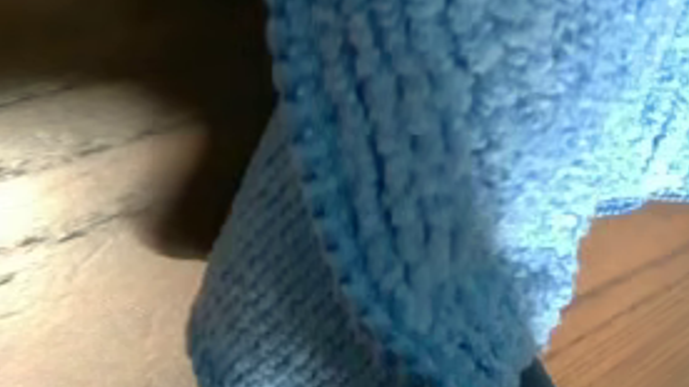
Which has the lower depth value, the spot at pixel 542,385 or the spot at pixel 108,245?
The spot at pixel 542,385.
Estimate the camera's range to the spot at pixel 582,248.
About 17.2 centimetres.
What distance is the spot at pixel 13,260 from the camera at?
About 10.2 centimetres.
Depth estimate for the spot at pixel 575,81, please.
About 9.7 centimetres.
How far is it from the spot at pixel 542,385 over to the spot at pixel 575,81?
About 3.7 centimetres.
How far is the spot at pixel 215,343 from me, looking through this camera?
About 11.1 centimetres.
